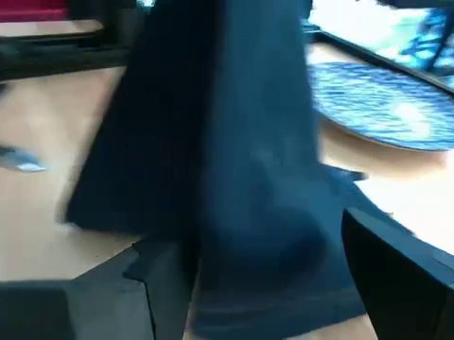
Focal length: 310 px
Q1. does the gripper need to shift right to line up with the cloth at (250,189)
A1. no

